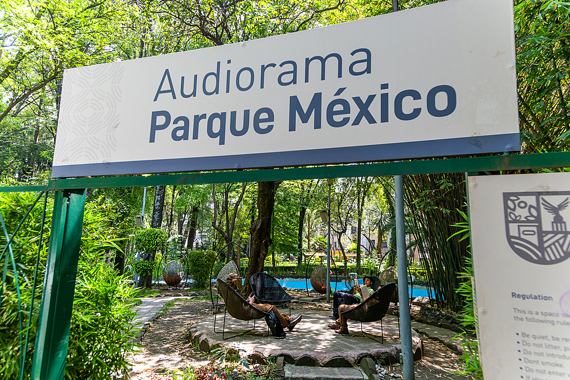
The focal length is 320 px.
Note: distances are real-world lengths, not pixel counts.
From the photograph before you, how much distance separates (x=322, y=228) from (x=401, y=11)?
30784 millimetres

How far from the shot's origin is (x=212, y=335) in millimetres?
4609

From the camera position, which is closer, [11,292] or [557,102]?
[11,292]

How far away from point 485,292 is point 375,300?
3.57 m

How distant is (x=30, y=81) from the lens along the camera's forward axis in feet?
28.2

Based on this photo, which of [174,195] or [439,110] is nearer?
[439,110]

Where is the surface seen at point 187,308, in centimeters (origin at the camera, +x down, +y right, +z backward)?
(271, -222, -739)

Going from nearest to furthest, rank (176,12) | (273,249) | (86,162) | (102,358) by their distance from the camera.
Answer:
(86,162) → (102,358) → (176,12) → (273,249)

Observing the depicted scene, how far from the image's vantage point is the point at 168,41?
21.9 ft

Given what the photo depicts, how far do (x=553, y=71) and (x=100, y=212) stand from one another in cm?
295

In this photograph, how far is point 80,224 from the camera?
1.62 m

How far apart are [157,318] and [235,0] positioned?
636cm

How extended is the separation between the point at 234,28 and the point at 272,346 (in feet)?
20.1

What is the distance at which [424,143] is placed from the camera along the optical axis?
1.22 metres

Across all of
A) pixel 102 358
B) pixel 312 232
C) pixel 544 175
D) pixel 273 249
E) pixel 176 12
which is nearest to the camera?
pixel 544 175

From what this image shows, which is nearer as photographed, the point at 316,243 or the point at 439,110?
the point at 439,110

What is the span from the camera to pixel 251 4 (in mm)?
6172

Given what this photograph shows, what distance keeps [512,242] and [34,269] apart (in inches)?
86.8

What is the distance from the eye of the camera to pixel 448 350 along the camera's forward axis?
4449 millimetres

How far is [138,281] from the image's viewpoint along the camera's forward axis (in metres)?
11.2

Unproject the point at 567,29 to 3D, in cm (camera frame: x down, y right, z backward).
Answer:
(-91, 160, -184)

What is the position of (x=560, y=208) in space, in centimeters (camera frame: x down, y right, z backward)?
(6, 87, -103)

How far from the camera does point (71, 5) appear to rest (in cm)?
723
